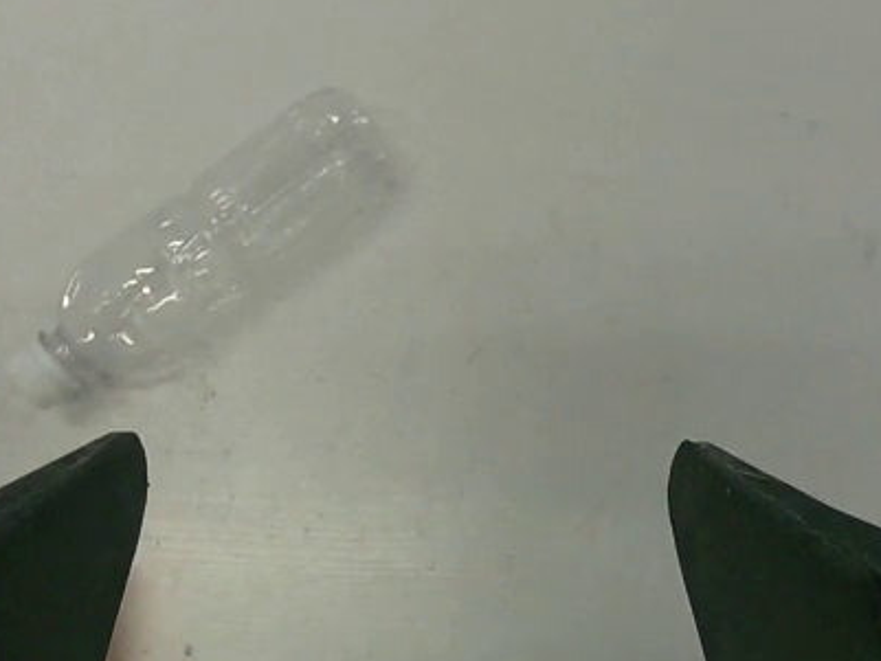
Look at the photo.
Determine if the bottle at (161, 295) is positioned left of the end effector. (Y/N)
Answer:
Y
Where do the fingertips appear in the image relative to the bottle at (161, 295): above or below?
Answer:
The fingertips appear below the bottle at (161, 295) in the image.
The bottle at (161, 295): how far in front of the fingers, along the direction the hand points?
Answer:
Roughly 0.23 m ahead of the tips.
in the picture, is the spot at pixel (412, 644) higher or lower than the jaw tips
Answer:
In the picture, the spot at pixel (412, 644) appears lower than the jaw tips.
